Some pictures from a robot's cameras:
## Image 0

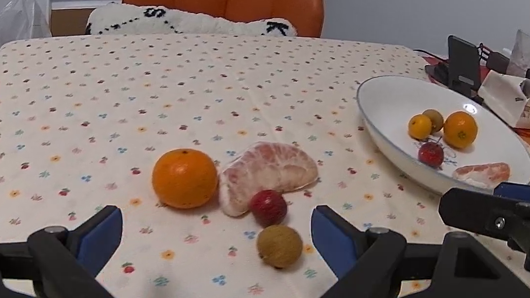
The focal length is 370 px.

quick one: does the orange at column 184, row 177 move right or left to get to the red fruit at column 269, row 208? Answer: right
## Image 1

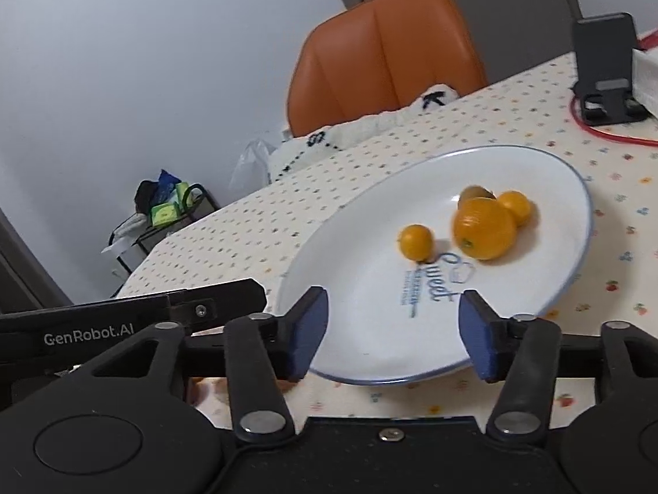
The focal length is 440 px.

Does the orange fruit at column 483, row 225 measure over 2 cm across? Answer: yes
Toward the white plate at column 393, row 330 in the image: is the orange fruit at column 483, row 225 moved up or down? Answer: down
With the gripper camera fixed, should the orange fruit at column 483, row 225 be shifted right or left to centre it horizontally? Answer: left
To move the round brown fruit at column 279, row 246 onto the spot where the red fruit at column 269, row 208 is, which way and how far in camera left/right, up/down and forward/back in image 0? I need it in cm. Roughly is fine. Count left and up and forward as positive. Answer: 0, 2, 3
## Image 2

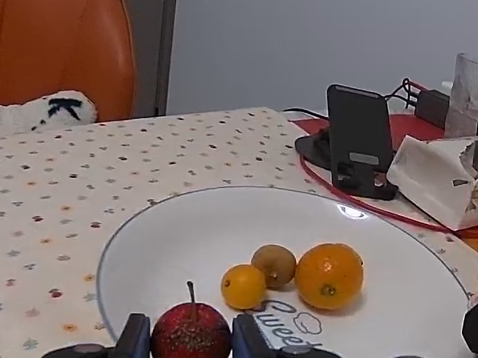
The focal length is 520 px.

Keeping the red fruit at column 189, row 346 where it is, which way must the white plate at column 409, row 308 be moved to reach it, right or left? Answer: left
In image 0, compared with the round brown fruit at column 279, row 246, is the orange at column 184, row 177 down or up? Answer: up
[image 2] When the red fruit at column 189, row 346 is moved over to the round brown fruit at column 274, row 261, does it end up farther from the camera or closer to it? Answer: farther
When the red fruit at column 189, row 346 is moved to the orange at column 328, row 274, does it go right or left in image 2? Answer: right
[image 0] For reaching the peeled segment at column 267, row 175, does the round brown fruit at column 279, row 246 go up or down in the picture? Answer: up
